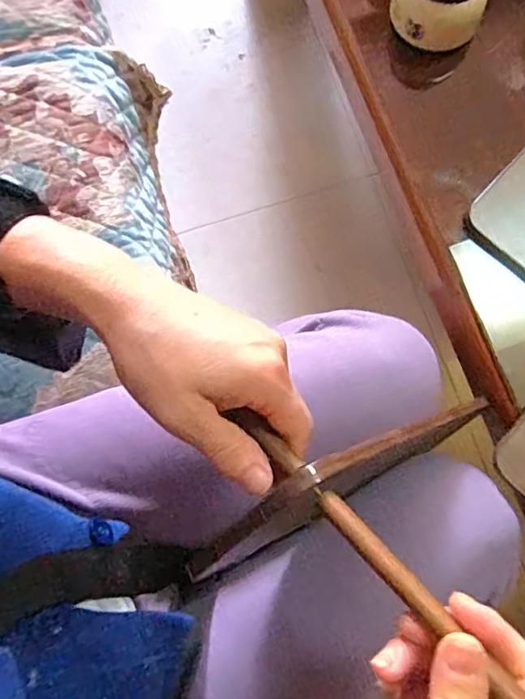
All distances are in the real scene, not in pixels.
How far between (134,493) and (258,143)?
29.71 inches

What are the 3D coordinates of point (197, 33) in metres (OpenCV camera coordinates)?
(-0.117, -0.607, 1.062)

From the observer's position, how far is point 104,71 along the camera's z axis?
64.5 cm

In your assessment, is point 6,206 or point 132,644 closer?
point 6,206

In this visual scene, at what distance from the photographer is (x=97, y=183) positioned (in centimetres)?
56.8

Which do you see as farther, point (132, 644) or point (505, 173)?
point (505, 173)

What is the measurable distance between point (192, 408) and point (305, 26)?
100.0 centimetres

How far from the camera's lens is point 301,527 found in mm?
424

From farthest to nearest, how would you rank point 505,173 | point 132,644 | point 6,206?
point 505,173 > point 132,644 > point 6,206

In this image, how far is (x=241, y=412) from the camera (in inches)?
11.12

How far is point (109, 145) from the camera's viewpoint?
590 mm

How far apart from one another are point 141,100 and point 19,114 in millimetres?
173

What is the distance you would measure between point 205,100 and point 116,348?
88.2 cm

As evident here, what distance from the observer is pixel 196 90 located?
3.356ft

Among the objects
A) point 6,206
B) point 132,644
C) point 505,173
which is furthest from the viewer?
point 505,173

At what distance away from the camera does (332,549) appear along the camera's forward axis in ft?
1.338

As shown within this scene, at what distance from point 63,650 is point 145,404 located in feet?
0.498

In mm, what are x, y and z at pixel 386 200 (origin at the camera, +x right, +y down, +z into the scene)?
(216, -256, 917)

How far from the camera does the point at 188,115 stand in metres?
1.014

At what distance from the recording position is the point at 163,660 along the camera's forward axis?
0.360 metres

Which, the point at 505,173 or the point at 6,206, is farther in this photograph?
the point at 505,173

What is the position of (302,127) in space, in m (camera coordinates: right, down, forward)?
(0.077, -0.404, 0.985)
